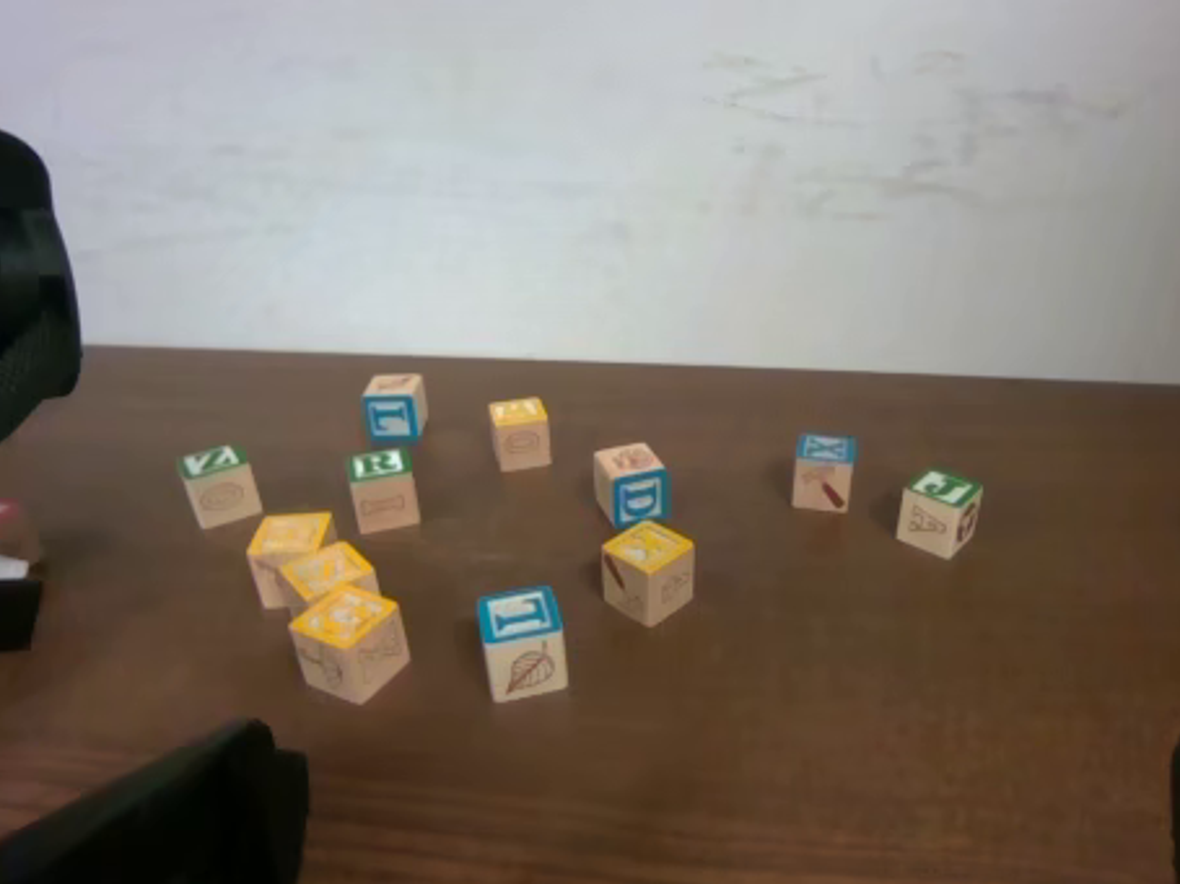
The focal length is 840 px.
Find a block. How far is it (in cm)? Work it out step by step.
Position in the image: (522, 623)
Edges: (514, 593), (534, 695)
Size in pixels = √((534 − 514)² + (695 − 593)²) = 104 px
Actual size ≈ 4.1 cm
Distance = focal length × actual size / size in pixels = 840 × 4.1 / 104 = 33.1 cm
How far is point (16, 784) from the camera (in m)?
0.30
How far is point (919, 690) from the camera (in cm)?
34.2
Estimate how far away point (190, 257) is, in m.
0.61
